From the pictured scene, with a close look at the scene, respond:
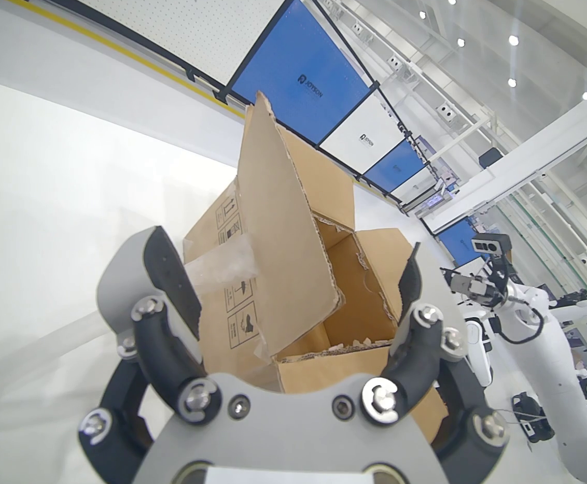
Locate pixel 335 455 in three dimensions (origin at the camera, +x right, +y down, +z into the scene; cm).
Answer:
(1.0, 5.2, 6.0)

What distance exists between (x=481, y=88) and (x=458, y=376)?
24.696ft

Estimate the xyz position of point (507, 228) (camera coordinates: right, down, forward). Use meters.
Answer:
(5.343, -0.335, 6.010)

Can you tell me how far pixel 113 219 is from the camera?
342mm

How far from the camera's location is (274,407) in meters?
0.064

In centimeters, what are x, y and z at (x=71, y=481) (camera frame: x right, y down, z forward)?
(-18.9, 20.4, 19.0)

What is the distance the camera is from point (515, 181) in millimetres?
4993

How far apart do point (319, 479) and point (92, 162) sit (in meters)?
0.475

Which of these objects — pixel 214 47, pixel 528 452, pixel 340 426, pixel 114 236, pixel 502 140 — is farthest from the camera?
pixel 502 140

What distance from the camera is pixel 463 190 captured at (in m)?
5.637

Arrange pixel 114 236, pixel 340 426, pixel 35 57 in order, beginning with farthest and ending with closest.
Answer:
1. pixel 35 57
2. pixel 114 236
3. pixel 340 426

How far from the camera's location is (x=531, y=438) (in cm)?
302.4

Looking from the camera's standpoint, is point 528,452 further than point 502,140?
No

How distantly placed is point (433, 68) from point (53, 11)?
678.0 centimetres

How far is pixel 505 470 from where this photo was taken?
2.105 metres

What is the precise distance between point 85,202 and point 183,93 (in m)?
2.017

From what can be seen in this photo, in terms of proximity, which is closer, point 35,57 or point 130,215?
point 130,215

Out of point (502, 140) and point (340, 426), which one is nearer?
point (340, 426)

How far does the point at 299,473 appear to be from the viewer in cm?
5.8

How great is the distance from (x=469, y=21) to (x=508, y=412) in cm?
714.8

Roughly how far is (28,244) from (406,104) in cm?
673.5

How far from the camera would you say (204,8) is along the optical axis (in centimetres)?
165.3

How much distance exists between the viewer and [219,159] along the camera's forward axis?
1754 mm
